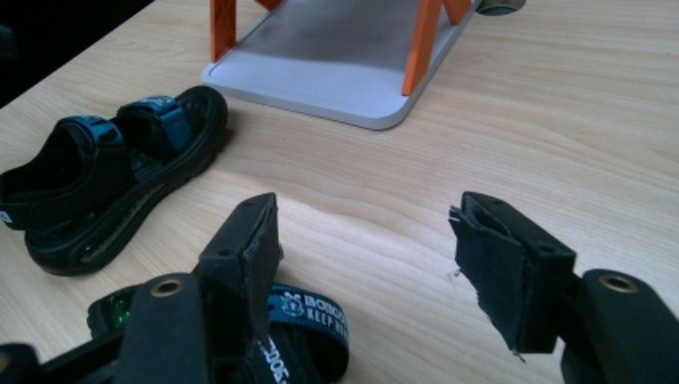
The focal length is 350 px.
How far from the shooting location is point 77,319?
0.801ft

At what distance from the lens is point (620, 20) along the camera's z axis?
0.967ft

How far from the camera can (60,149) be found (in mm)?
259

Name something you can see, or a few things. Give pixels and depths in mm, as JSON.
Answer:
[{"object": "blue-strapped sandal", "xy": [112, 183], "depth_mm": 254}]

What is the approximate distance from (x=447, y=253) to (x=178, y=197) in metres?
0.22

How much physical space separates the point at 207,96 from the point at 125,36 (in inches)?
13.65

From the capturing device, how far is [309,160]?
0.28m

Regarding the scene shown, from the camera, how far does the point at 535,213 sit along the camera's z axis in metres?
0.21

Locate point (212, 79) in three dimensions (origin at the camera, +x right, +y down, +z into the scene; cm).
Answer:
(-13.7, -12.2, 37.4)

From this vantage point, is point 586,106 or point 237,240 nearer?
point 237,240

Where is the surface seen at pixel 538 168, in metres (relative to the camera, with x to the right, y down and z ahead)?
(0.132, -0.015, 0.229)

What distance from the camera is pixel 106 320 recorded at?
6.12 inches

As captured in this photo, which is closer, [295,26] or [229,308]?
[229,308]

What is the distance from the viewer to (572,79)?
0.27 metres

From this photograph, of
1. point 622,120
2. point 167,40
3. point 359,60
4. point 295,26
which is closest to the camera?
point 622,120

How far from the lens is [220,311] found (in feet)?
0.24

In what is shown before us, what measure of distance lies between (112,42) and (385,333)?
590mm

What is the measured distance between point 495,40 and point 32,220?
38.9 cm
